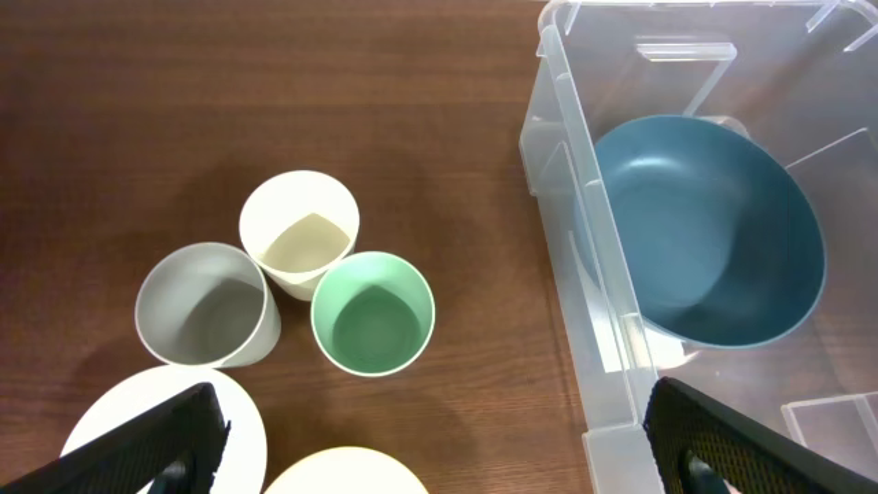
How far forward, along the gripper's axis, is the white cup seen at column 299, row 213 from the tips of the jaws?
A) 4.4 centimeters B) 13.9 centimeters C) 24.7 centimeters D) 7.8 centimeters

C

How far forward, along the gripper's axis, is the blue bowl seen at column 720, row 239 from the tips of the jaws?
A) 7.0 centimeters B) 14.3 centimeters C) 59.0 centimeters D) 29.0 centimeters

D

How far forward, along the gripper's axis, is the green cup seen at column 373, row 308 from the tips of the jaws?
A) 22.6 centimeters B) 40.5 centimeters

A

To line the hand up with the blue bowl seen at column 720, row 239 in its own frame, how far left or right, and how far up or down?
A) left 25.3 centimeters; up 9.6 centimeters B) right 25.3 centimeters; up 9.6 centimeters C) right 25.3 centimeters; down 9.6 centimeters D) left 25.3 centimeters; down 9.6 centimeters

C

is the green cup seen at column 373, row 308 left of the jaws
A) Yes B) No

A

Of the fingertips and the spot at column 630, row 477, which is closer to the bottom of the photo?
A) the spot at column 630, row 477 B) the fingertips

A

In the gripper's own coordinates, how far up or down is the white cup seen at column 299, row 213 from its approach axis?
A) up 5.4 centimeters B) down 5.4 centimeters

B

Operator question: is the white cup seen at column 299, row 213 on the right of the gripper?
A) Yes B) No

B

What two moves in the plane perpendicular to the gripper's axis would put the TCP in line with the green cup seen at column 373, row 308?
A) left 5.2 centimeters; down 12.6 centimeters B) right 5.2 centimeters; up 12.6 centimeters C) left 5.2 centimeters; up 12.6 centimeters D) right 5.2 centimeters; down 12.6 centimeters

A

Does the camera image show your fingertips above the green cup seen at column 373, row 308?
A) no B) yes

A

